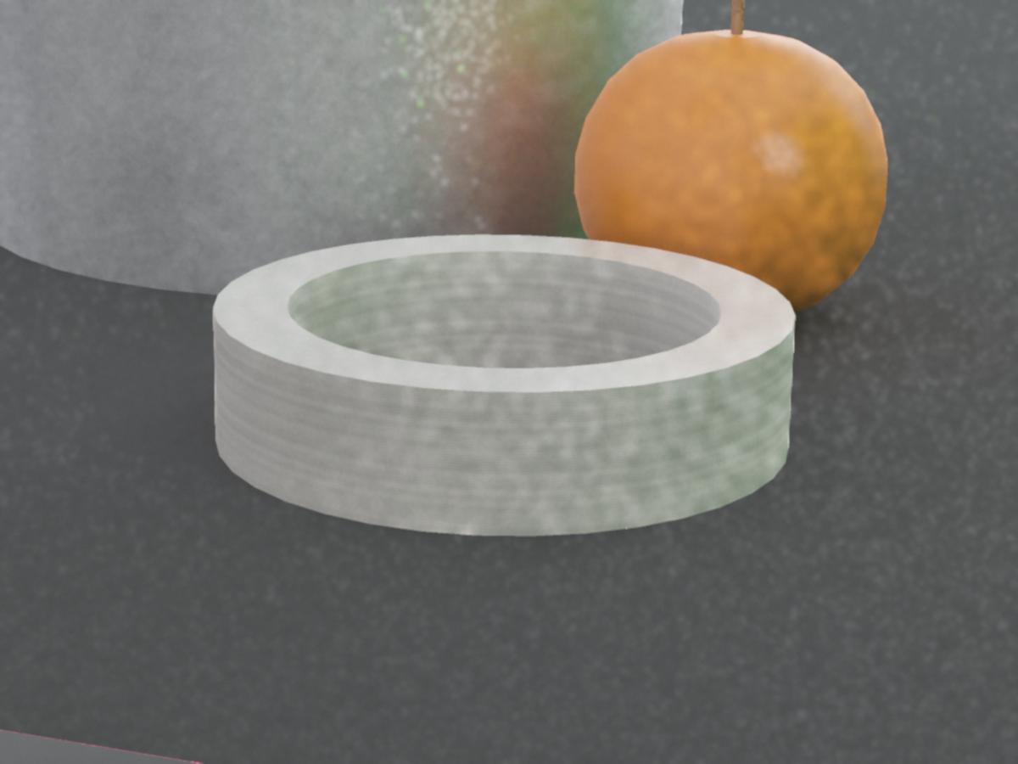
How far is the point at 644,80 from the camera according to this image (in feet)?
1.671

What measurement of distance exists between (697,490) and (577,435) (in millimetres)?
26

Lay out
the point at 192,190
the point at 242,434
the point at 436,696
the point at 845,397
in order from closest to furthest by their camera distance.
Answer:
the point at 436,696
the point at 242,434
the point at 845,397
the point at 192,190

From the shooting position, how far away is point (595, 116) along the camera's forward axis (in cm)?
51.7

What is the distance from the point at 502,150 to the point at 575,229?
29mm

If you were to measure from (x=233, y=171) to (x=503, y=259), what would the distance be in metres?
0.076

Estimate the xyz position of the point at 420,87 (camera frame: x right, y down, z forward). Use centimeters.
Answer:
(-1.8, -6.1, 53.2)

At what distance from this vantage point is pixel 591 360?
1.606 feet

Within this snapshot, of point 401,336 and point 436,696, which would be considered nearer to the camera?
point 436,696

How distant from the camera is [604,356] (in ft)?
1.601

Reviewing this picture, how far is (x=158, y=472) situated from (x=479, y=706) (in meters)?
0.108

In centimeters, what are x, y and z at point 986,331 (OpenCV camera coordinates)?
(9.8, -1.0, 52.8)

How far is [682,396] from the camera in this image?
412mm

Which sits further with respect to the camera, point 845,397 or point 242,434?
point 845,397

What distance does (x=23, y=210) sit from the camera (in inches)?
22.33

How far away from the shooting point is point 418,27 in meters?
0.528

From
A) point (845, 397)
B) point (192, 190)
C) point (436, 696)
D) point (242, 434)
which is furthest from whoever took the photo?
point (192, 190)

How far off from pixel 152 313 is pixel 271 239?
0.030m

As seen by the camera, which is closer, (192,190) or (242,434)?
(242,434)

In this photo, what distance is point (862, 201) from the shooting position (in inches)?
20.00

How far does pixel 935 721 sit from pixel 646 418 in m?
0.083

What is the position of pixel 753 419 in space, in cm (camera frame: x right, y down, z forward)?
(4.1, 0.6, 42.7)

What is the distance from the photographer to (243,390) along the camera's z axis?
0.428 m
